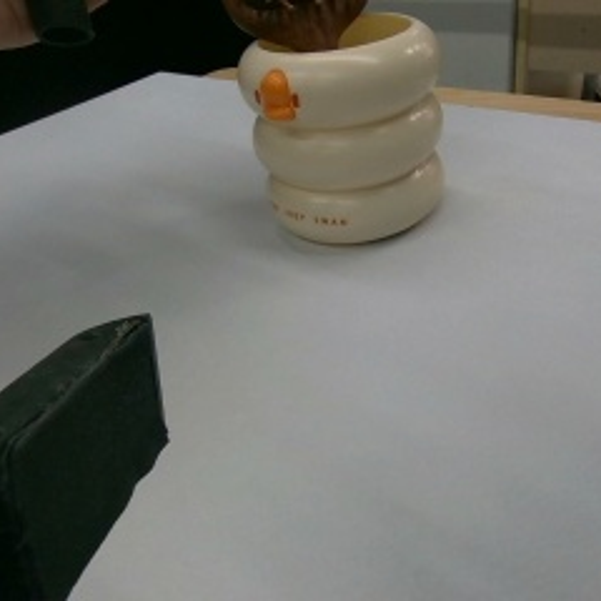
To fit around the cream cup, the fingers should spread 10 cm.
